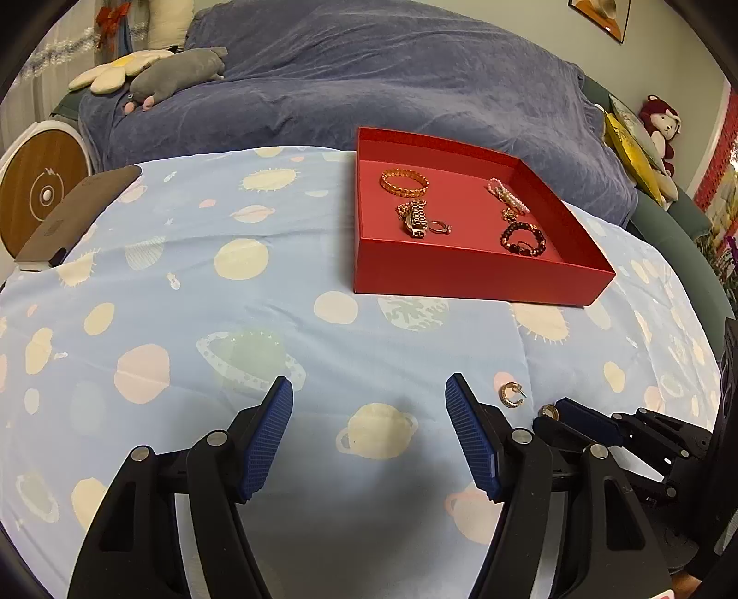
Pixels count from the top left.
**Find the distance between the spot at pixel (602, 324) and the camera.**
approx. 225mm

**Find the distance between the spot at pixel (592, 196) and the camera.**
approx. 754mm

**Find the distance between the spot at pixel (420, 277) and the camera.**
approx. 191mm

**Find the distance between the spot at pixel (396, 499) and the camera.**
approx. 121mm

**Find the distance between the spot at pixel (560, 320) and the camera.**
approx. 217mm

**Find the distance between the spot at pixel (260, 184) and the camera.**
approx. 276mm

